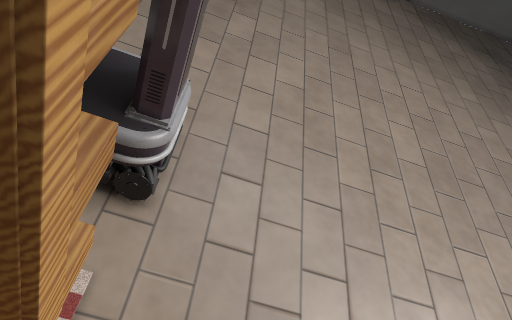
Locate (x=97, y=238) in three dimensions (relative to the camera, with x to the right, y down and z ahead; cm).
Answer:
(-41.6, 20.6, 113.9)

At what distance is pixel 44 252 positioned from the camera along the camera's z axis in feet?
1.204

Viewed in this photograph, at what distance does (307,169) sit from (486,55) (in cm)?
269.1

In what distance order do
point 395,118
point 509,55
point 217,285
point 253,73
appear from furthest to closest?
point 509,55 > point 395,118 > point 253,73 > point 217,285

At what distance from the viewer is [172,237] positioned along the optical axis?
1.220 m

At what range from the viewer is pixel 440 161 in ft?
6.678

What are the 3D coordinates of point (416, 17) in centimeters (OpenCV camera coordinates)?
(135.9, -120.7, 367.1)

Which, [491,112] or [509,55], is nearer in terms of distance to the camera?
[491,112]

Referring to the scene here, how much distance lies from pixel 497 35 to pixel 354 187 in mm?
3332

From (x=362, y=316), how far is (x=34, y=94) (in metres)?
1.182

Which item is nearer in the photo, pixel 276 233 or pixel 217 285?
pixel 217 285

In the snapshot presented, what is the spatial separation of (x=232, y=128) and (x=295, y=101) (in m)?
0.437

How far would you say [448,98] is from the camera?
2621mm

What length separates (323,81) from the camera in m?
2.231

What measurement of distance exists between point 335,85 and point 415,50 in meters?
1.146

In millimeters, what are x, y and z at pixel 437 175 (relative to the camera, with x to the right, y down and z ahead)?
(810, 69, 1936)

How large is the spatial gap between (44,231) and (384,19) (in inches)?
133.86

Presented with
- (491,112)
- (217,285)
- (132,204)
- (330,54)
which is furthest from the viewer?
(491,112)

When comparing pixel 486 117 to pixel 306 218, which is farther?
pixel 486 117

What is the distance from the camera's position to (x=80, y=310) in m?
0.990

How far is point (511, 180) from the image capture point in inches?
83.98

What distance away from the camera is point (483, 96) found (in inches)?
111.95

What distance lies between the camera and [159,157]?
119.0 cm
